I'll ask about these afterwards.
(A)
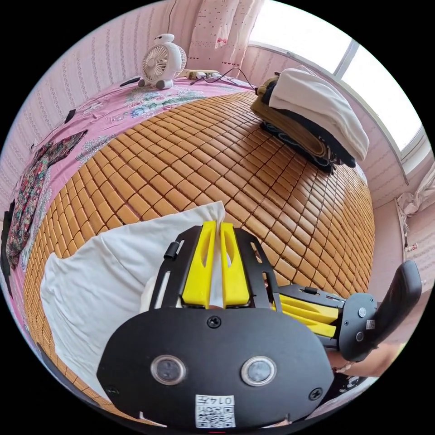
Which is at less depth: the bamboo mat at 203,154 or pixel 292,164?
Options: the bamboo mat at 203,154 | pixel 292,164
the bamboo mat at 203,154
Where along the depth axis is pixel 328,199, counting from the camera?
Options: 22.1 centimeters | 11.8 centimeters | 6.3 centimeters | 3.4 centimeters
22.1 centimeters
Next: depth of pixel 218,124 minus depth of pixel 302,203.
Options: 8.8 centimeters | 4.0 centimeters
4.0 centimeters
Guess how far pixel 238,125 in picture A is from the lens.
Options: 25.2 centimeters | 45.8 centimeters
25.2 centimeters
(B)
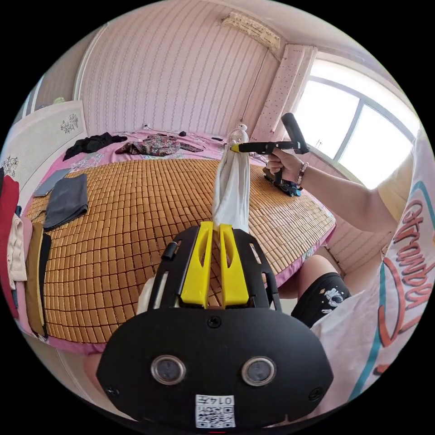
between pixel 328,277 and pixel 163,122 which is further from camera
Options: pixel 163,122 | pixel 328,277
pixel 163,122
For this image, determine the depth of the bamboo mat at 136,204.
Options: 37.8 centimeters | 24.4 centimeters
37.8 centimeters
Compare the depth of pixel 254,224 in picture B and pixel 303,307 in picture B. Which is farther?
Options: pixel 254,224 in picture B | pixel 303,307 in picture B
pixel 254,224 in picture B
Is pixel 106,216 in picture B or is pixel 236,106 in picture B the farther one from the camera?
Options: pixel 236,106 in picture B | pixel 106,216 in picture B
pixel 236,106 in picture B
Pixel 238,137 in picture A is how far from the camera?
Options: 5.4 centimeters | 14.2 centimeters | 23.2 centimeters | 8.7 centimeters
23.2 centimeters
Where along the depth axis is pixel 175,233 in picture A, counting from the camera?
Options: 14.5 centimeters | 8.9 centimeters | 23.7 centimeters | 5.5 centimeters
14.5 centimeters
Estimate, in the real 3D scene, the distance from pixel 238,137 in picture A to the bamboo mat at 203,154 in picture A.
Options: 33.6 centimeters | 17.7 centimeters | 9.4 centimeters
9.4 centimeters
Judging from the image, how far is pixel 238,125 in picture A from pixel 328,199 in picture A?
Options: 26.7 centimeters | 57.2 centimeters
26.7 centimeters
